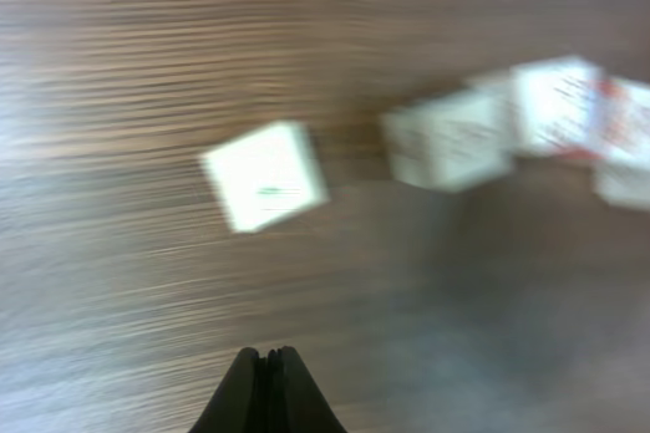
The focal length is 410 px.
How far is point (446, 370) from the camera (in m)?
0.203
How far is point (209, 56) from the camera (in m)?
0.151
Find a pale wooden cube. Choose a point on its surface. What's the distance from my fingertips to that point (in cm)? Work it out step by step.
Where the fingertips would meet: pixel (266, 368), depth ≈ 9.5 cm
Pale wooden cube: pixel (448, 154), depth ≈ 14.6 cm
Forward = object depth - fingertip depth = 14.6 - 9.5 = 5.1 cm
Right of the fingertips ≈ 6.5 cm
Down from the fingertips ≈ -5.9 cm
Straight-line distance = √(forward² + right² + down²) = √(5.1² + 6.5² + (-5.9)²) = 10.2 cm
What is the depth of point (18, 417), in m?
0.166
